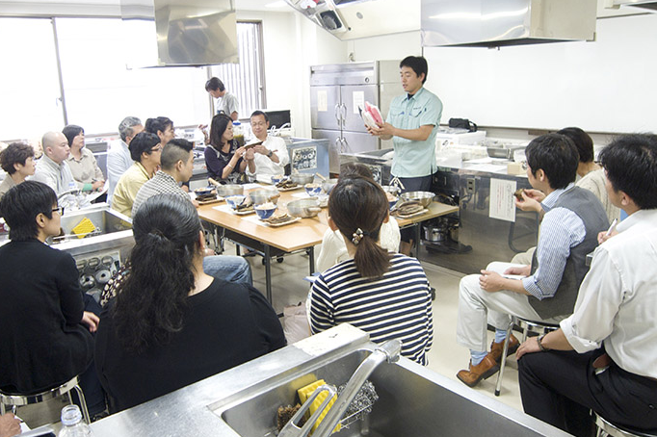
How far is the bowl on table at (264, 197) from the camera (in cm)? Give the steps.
Endpoints: (250, 198), (280, 194)
Physical span ≈ 22.1 cm
Span in pixels = √((280 - 250)² + (198 - 194)²) = 30 px
Focal length ≈ 500 px
Depth = focal length · physical span / span in pixels = 500 · 22.1 / 30 = 368.3 cm
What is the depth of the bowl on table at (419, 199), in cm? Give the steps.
Endpoints: (399, 195), (433, 200)
Physical span ≈ 23.6 cm
Span in pixels = √((433 - 399)² + (200 - 195)²) = 34 px
Depth = focal length · physical span / span in pixels = 500 · 23.6 / 34 = 347.1 cm
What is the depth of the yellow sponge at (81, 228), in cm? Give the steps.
Endpoints: (73, 234), (89, 219)
Physical span ≈ 13.5 cm
Span in pixels = √((89 - 73)² + (234 - 219)²) = 22 px
Depth = focal length · physical span / span in pixels = 500 · 13.5 / 22 = 306.8 cm
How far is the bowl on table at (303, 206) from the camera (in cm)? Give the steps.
Endpoints: (287, 211), (320, 207)
Physical span ≈ 22.1 cm
Span in pixels = √((320 - 287)² + (211 - 207)²) = 33 px
Depth = focal length · physical span / span in pixels = 500 · 22.1 / 33 = 334.8 cm
